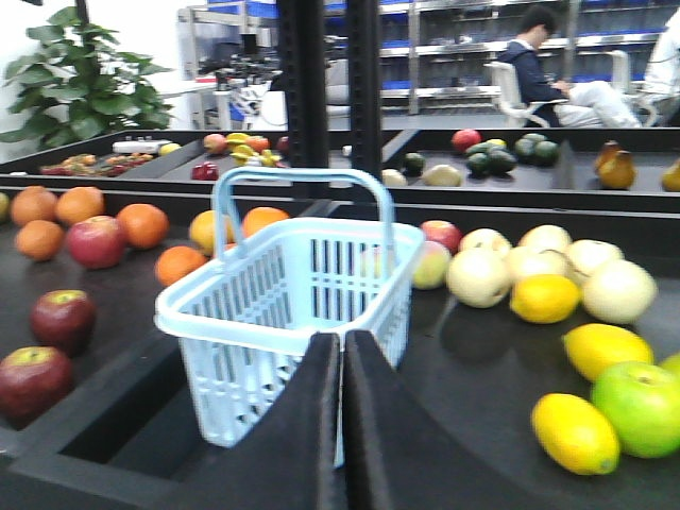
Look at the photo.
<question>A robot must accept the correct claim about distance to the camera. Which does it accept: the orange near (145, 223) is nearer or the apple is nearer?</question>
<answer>The apple is nearer</answer>
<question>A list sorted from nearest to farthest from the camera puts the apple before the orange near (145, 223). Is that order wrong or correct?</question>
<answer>Correct</answer>
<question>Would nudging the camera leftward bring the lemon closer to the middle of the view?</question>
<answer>No</answer>
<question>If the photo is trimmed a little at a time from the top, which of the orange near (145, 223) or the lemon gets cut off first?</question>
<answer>The orange</answer>
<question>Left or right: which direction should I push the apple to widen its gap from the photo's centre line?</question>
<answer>Right</answer>
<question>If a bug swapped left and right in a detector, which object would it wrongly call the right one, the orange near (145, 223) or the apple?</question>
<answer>The orange</answer>
